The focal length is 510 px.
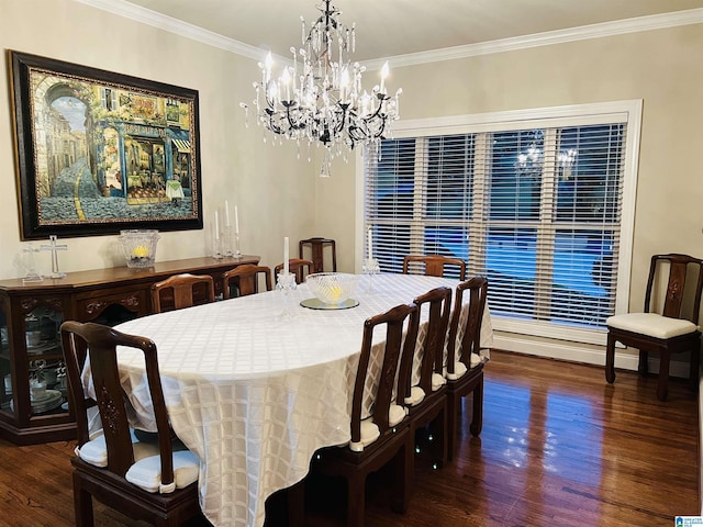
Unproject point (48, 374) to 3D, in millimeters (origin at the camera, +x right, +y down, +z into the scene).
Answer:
(-1843, 679, 3098)

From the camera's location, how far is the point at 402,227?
213 inches

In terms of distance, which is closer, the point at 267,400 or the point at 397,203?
the point at 267,400

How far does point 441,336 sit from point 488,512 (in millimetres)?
837

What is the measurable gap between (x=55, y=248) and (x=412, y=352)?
238cm

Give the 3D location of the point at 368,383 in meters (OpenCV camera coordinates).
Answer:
(0.07, 0.50, 2.13)

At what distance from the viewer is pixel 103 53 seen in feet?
11.7

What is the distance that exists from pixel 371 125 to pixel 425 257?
1.43m

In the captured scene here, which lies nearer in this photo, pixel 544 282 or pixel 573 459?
pixel 573 459

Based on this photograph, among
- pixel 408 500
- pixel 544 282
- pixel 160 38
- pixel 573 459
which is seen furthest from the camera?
pixel 544 282

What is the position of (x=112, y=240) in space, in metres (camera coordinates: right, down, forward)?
(-1.73, -0.16, 3.68)

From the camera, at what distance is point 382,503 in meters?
2.43

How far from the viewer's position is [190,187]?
13.9 ft

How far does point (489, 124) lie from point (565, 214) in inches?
42.4

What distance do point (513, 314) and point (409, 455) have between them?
9.39 feet

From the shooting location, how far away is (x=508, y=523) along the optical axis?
89.4 inches

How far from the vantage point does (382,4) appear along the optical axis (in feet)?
12.0

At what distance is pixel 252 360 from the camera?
1872 mm

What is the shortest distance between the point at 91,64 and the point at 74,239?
3.97ft

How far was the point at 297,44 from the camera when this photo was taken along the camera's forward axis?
15.0 feet

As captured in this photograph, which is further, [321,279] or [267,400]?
[321,279]

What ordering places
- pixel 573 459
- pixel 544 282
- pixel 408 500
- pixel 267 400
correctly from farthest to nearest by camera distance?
pixel 544 282, pixel 573 459, pixel 408 500, pixel 267 400

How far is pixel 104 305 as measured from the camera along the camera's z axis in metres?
3.13
